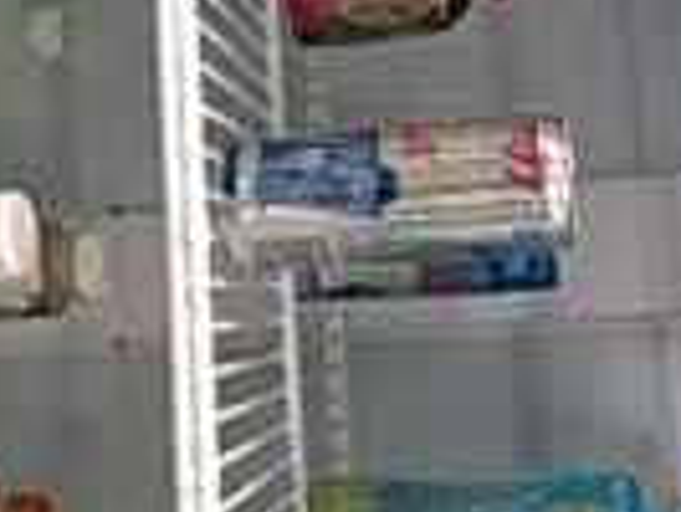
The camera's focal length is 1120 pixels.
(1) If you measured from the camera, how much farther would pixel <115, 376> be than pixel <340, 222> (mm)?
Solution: 330mm
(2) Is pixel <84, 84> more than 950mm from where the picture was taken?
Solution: no
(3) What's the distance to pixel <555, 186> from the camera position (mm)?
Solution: 415mm
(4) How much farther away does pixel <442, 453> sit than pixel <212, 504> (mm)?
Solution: 341mm
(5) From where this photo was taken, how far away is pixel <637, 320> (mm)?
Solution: 716mm
